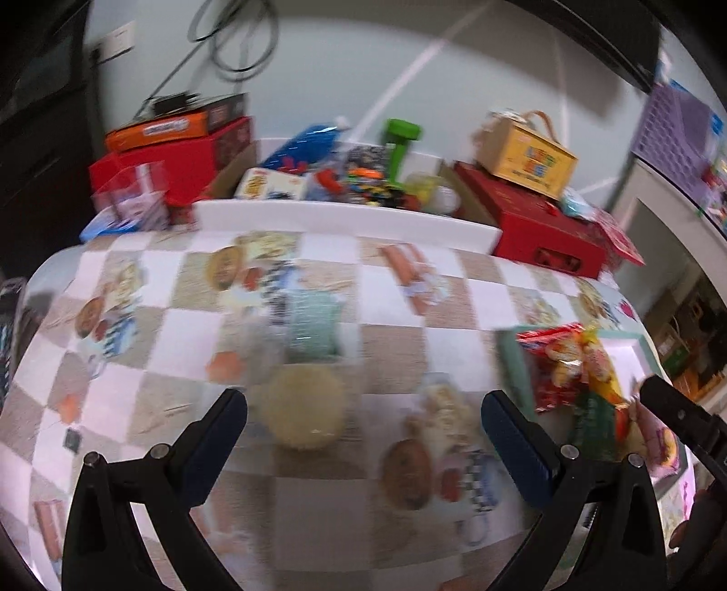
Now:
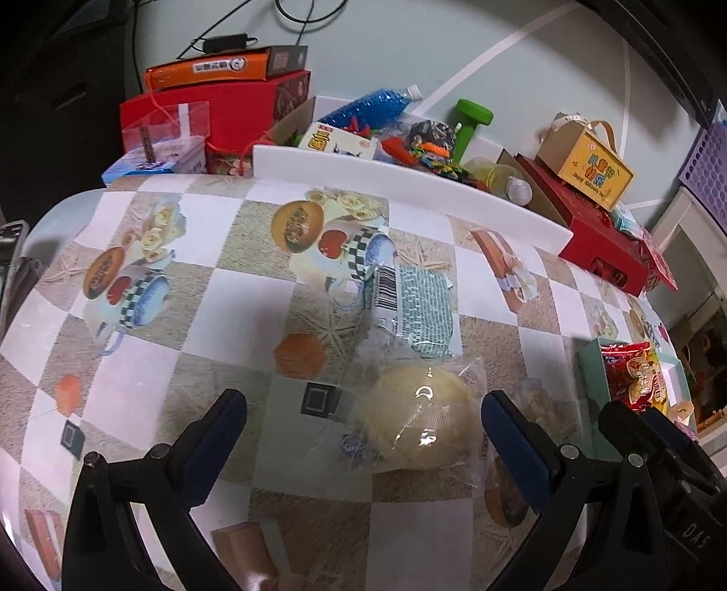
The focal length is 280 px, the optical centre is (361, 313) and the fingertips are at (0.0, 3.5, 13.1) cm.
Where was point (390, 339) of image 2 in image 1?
[280, 349]
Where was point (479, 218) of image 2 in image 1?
[394, 234]
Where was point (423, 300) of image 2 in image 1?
[310, 316]
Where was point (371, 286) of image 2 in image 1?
[273, 309]
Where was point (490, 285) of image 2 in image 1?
[394, 293]
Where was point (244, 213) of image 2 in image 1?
[187, 263]
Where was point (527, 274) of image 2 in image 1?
[438, 278]
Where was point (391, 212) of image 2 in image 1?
[305, 244]
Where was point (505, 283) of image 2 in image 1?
[410, 290]
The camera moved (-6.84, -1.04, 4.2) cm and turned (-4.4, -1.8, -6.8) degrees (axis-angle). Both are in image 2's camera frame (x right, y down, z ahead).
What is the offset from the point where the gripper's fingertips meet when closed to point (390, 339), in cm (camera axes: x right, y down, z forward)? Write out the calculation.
Same point in image 1: (280, 349)
Lens distortion: small
With the camera's turn undone = (280, 349) rotated by (4.4, 1.8, 6.8) degrees = (287, 318)
Parallax in x = 287 − 390 = -103 px
Pixels from centre = 287 − 361 = -74 px
Depth = (focal length × move right − pixels from centre × move ahead) / parallax = (280 × (-6.84) − (-74) × 4.2) / (-103) = (-1915.2 − (-310.8)) / (-103) = -1604.4 / (-103) = 15.6 cm
Right of the camera = (x − centre x) × depth / focal length = (390 − 361) × 15.6 / 280 = 1.6 cm
Down from the camera = (y − centre y) × depth / focal length = (339 − 313) × 15.6 / 280 = 1.4 cm
Offset = (right, down, depth) − fingertips = (1.6, 1.4, 15.6) − (0.0, 3.5, 13.1) = (1.6, -2.1, 2.5) cm
Between the fingers? no
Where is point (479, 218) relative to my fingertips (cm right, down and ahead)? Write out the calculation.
Same point in image 1: (394, 234)
Lens distortion: too large to triangulate
Estimated depth ≈ 28.0 cm
Right of the camera ≈ 13.1 cm
Down from the camera ≈ -10.5 cm
Offset = (right, down, depth) − fingertips = (13.1, -10.5, 28.0) − (0.0, 3.5, 13.1) = (13.1, -14.0, 14.9) cm
Between the fingers? no
